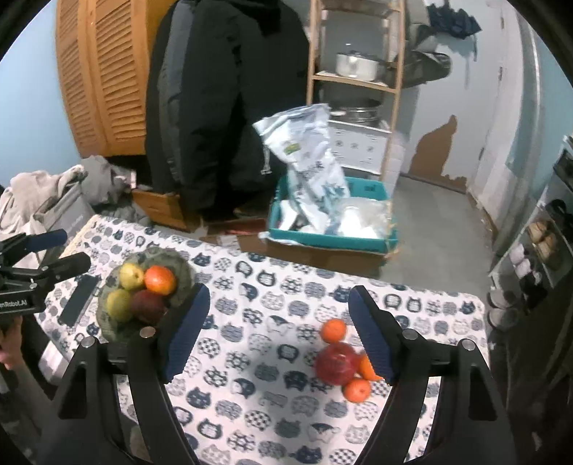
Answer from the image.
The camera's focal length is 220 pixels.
### what is distance of the red pomegranate at <336, 363> to the camera
Measure in cm. Digits only.
28.6

### Find the dark green plate and give the pixel.
<182, 271>

### What's the range from the camera to point <169, 137> (cm)? Digits only.
56.7

### Along the viewing direction, how far away is point <270, 288> (cm)? Digits only.
42.5

